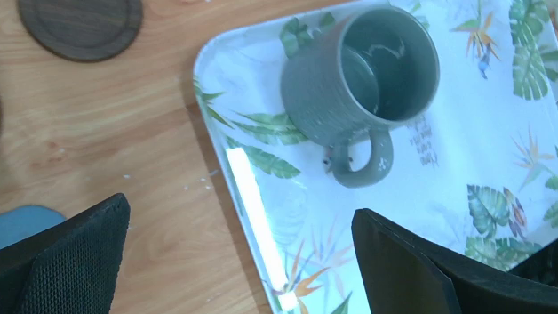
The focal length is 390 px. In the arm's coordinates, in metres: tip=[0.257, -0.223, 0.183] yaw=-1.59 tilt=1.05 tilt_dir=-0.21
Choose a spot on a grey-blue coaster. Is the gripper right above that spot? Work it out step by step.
Grey-blue coaster: pixel (24, 221)
Spot straight below the gripper: (174, 214)
Gap right in the image ≈ -0.108 m
Gap up in the image ≈ -0.008 m
Image right, in the arm's axes = (cos(yaw), sin(yaw)) = (cos(-1.59), sin(-1.59)) = (-0.019, -1.000)
Image up, in the arm's axes = (-sin(yaw), cos(yaw)) = (1.000, -0.019)
Move = gap right * image right + gap up * image up = -0.108 * (-0.019, -1.000) + (-0.008) * (1.000, -0.019) = (-0.006, 0.108) m
Target = tip + move = (0.257, -0.223) + (-0.006, 0.108) = (0.251, -0.115) m
Length of the move = sqrt((-0.006)^2 + 0.108^2) = 0.108 m
Lined up (within 0.02 m)? 0.108 >= 0.02, so no
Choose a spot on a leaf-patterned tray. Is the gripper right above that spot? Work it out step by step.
Leaf-patterned tray: pixel (490, 184)
Spot straight below the gripper: (174, 214)
Gap right in the image ≈ 0.340 m
Gap up in the image ≈ 0.041 m
Image right, in the arm's axes = (cos(yaw), sin(yaw)) = (cos(-1.59), sin(-1.59)) = (-0.019, -1.000)
Image up, in the arm's axes = (-sin(yaw), cos(yaw)) = (1.000, -0.019)
Move = gap right * image right + gap up * image up = 0.340 * (-0.019, -1.000) + 0.041 * (1.000, -0.019) = (0.035, -0.341) m
Target = tip + move = (0.257, -0.223) + (0.035, -0.341) = (0.292, -0.564) m
Length of the move = sqrt(0.035^2 + (-0.341)^2) = 0.343 m
Lined up (within 0.02 m)? 0.343 >= 0.02, so no
